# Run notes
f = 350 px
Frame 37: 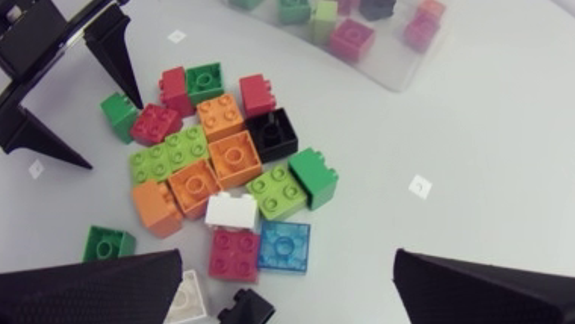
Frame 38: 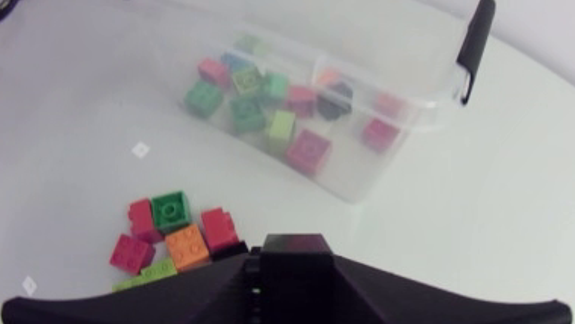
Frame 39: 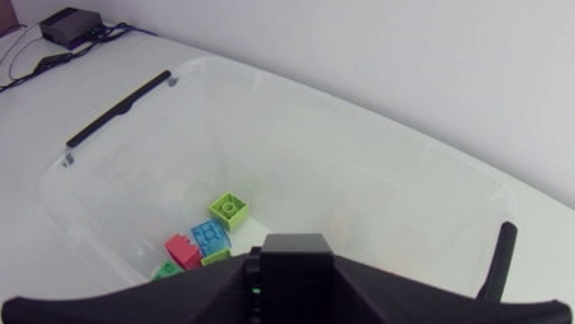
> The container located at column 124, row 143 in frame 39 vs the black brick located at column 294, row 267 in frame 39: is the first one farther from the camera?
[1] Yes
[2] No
1
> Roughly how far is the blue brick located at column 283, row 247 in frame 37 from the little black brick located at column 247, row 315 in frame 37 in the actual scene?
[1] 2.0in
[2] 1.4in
1
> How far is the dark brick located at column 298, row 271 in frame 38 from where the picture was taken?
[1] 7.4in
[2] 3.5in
2
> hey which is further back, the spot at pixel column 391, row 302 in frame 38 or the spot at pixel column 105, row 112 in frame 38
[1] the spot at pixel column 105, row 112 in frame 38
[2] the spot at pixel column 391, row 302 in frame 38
1
